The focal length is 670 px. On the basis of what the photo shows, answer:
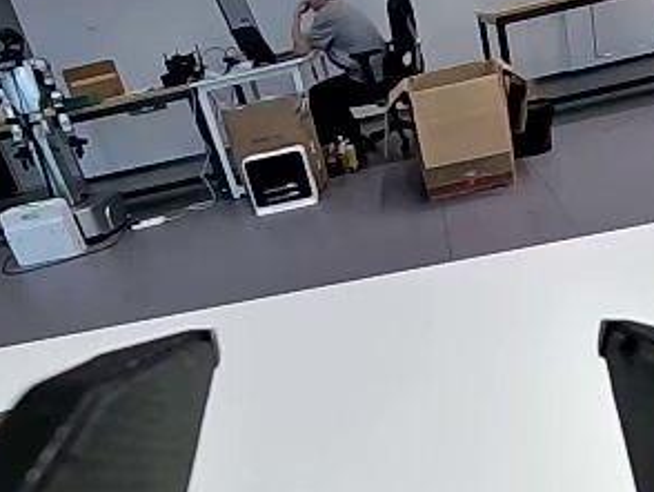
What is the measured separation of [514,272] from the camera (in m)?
0.50

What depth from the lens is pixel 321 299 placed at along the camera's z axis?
557mm

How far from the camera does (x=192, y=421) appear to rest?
0.10m

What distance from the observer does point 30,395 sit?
77 millimetres

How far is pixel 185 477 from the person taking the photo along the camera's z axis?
95 millimetres

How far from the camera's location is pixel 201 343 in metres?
0.10

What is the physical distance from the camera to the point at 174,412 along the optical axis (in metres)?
0.09

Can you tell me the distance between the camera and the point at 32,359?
0.60 m
